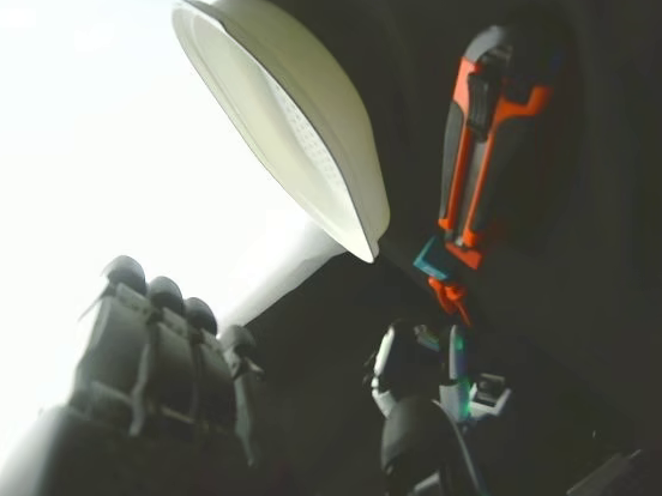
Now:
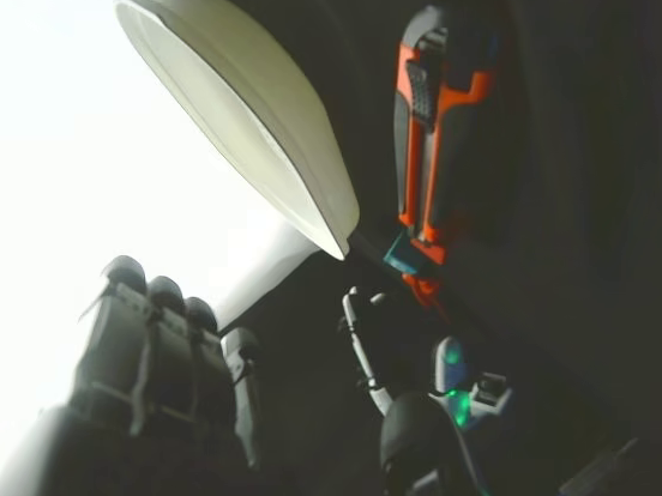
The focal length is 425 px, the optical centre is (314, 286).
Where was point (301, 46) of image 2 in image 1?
[352, 54]
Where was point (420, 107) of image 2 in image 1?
[476, 117]
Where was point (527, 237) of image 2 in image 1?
[564, 245]
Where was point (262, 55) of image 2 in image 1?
[313, 61]
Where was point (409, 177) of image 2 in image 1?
[454, 183]
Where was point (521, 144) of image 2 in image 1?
[568, 156]
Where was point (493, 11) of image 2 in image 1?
[556, 31]
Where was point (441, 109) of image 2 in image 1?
[497, 120]
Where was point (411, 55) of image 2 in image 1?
[473, 69]
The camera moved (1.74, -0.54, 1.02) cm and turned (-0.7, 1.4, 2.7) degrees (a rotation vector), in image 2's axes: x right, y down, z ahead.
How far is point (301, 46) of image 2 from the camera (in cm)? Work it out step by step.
In image 1: (352, 54)
Lens distortion: too large to triangulate
Estimated depth ≈ 23.1 cm
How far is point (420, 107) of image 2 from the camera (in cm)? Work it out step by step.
In image 1: (476, 117)
Lens distortion: too large to triangulate
Estimated depth ≈ 14.9 cm
